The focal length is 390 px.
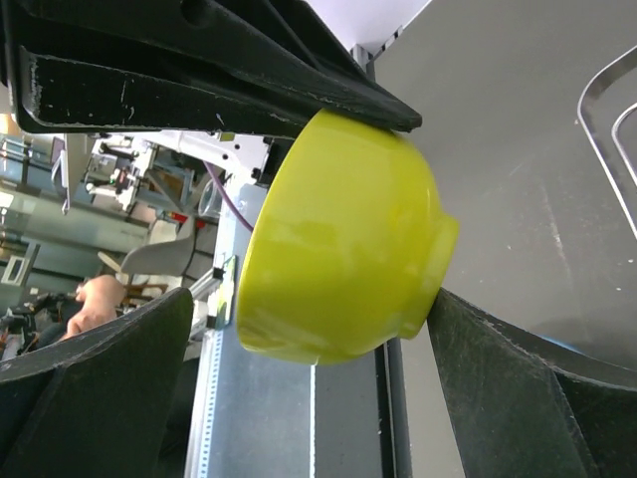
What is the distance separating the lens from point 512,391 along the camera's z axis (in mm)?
86

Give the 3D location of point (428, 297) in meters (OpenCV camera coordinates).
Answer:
(0.037, 0.018, 0.131)

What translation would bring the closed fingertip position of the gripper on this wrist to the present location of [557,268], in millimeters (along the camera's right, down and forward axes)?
(196, 1, 162)

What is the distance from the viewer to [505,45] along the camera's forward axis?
0.42m

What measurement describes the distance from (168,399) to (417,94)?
0.51 m

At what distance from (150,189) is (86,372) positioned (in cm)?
383.2

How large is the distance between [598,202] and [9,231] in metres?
6.19

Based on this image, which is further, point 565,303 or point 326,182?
point 565,303

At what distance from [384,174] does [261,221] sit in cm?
4.2

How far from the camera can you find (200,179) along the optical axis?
12.057 ft

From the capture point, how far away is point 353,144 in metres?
0.13

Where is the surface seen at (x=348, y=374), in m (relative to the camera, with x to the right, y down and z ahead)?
(0.037, 0.163, 0.480)

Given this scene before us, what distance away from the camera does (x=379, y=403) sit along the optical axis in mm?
431

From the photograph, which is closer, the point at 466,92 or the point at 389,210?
the point at 389,210

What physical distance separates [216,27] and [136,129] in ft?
0.15

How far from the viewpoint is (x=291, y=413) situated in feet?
1.83

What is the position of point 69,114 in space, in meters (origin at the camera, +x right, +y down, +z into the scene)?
(-0.076, -0.039, 0.117)

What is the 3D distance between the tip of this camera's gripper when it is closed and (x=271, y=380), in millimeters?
532

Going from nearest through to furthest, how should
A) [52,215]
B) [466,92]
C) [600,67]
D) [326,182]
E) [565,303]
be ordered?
[326,182] < [565,303] < [600,67] < [466,92] < [52,215]

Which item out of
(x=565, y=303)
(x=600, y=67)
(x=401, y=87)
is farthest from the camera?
(x=401, y=87)

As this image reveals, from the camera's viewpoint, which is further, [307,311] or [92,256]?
[92,256]

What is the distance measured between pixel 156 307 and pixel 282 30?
0.10 metres

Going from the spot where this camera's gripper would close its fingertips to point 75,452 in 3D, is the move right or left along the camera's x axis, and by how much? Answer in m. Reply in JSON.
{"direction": "left", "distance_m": 0.044}

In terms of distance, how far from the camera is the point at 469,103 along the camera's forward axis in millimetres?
441

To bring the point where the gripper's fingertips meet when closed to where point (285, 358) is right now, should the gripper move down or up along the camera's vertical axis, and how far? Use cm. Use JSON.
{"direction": "down", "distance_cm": 2.2}

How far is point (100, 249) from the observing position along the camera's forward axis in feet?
17.84

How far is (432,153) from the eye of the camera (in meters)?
0.47
